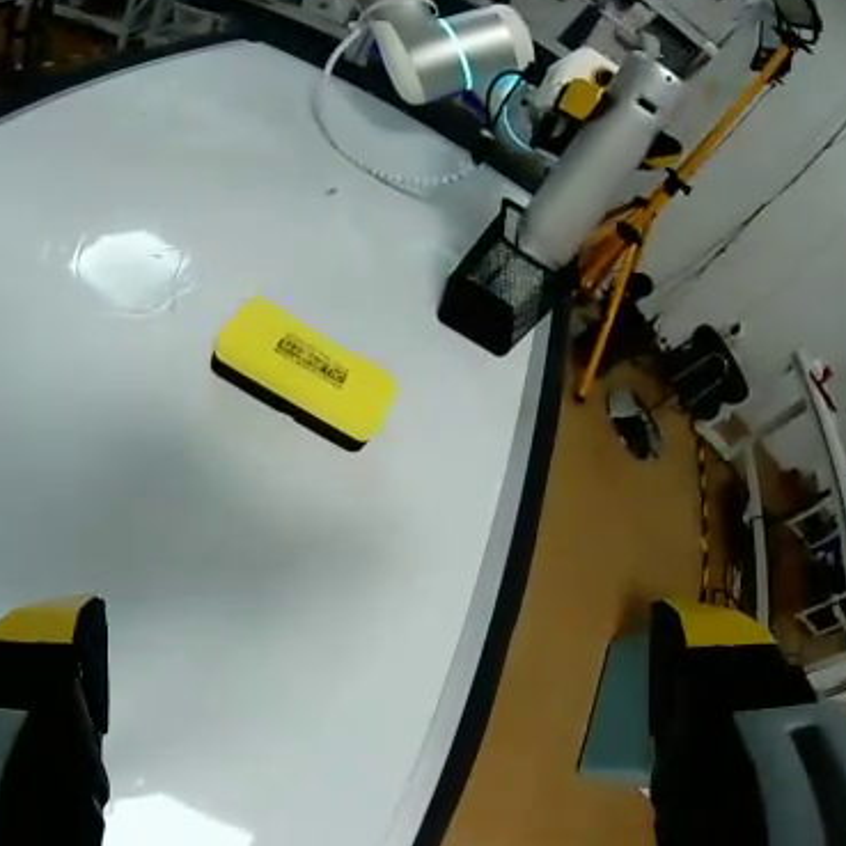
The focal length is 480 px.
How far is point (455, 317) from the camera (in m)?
0.403
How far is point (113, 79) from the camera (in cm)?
41.0
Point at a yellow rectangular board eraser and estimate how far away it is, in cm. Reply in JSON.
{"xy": [338, 393], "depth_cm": 28.0}
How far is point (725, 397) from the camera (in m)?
1.431
